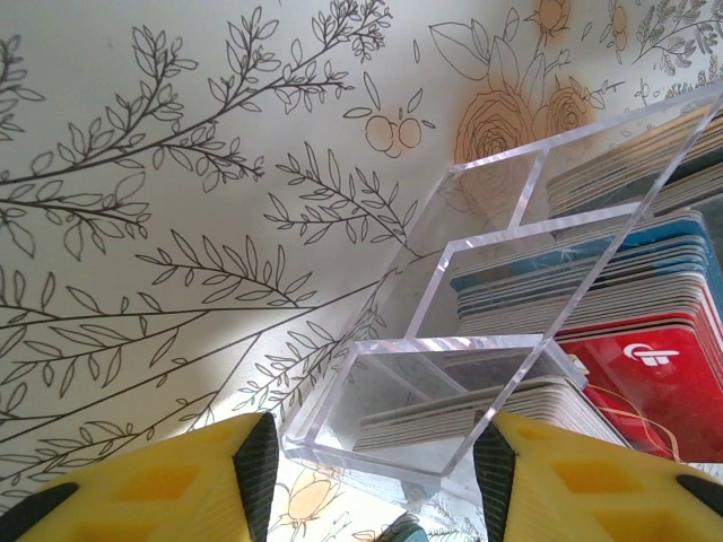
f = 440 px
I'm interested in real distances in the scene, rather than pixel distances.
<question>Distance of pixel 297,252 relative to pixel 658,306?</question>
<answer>7.8 cm</answer>
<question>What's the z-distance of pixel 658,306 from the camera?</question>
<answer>8.4 cm</answer>
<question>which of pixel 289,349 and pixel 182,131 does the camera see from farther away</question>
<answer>pixel 289,349</answer>
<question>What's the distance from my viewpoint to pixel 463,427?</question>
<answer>8.3 cm</answer>
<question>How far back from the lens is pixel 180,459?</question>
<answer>7.0 cm</answer>
